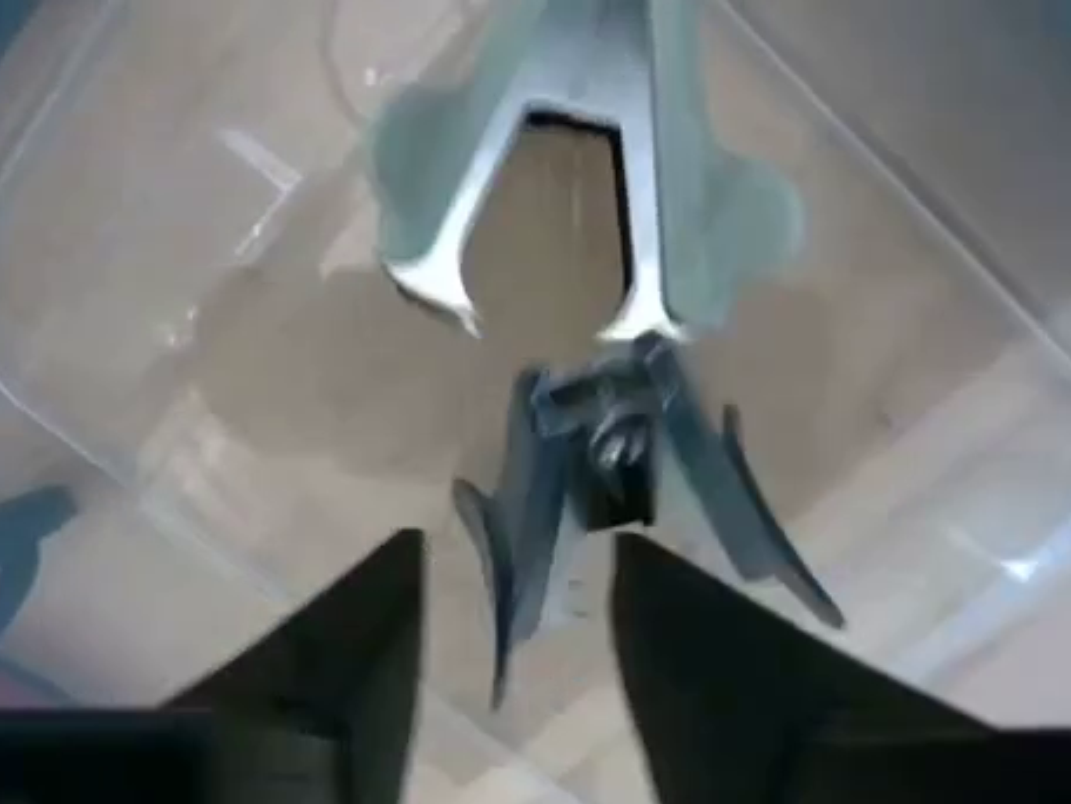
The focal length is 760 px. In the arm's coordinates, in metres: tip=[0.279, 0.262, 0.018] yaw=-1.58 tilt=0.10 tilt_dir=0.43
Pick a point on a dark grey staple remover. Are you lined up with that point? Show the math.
Dark grey staple remover: at (609, 459)
Spot straight below the gripper: (510, 522)
Offset right in the picture ~ 0.016 m
Offset up in the picture ~ 0.012 m
Picture right, in the arm's axes = (cos(yaw), sin(yaw)) = (cos(-1.58), sin(-1.58)) = (-0.009, -1.000)
Picture up, in the arm's axes = (-sin(yaw), cos(yaw)) = (1.000, -0.009)
Move = offset right * picture right + offset up * picture up = 0.016 * (-0.009, -1.000) + 0.012 * (1.000, -0.009) = (0.012, -0.016) m
New position = tip + move = (0.279, 0.262) + (0.012, -0.016) = (0.291, 0.246) m
Distance to move = sqrt(0.012**2 + (-0.016)**2) = 0.02000 m
Lined up (within 0.02 m)? 0.02000 >= 0.02, so no
